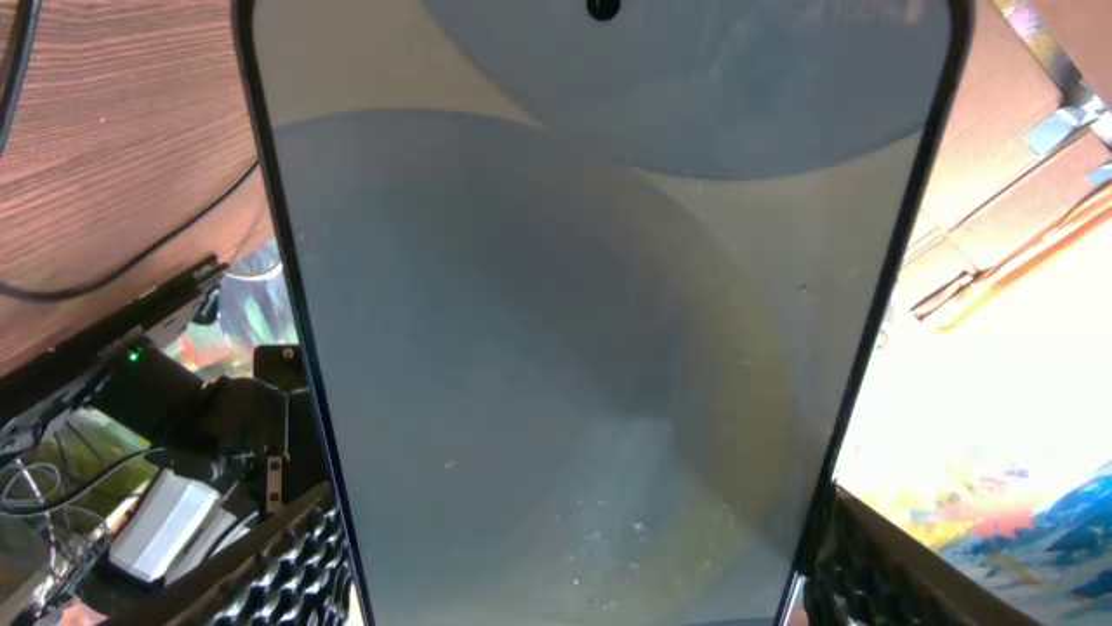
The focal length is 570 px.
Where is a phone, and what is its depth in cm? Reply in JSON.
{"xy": [596, 183], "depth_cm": 6.4}
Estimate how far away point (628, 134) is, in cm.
6.1
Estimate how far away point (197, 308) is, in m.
0.55
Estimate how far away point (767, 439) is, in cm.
7.8
